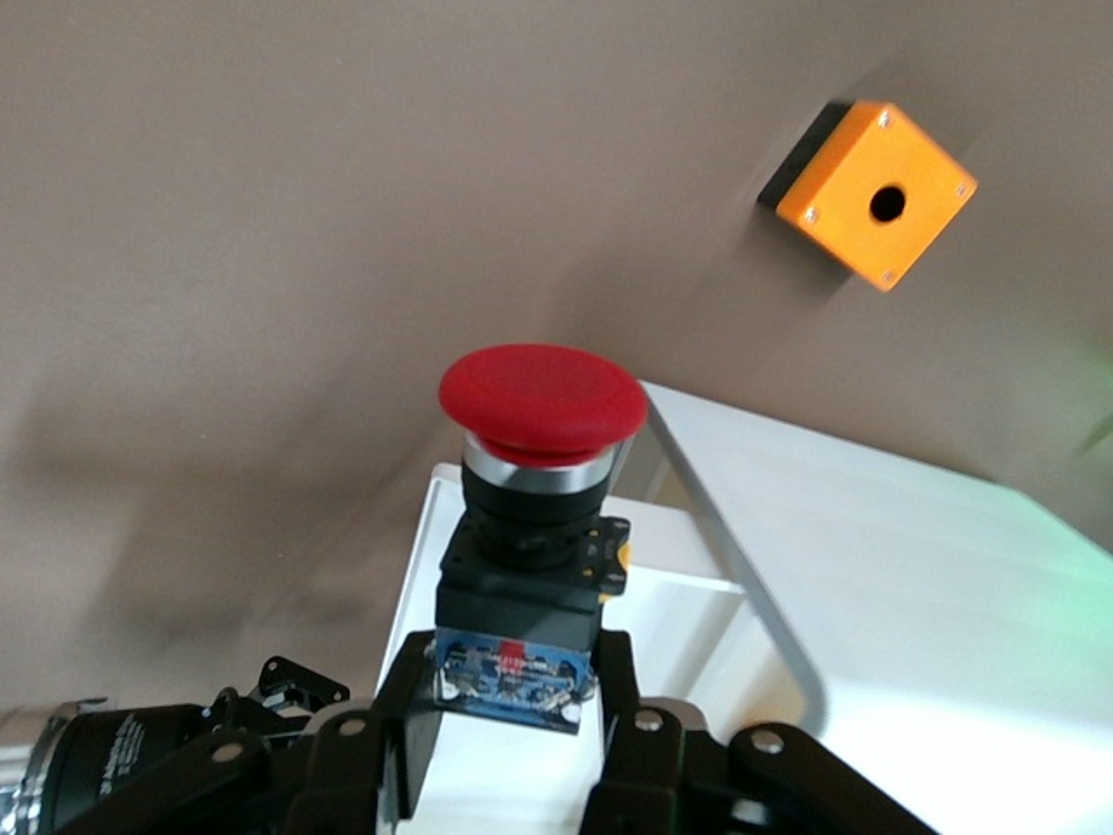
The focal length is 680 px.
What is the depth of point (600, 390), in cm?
13.0
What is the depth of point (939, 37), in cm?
39.4
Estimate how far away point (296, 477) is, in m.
0.484
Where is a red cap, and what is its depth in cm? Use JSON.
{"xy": [539, 404], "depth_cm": 12.3}
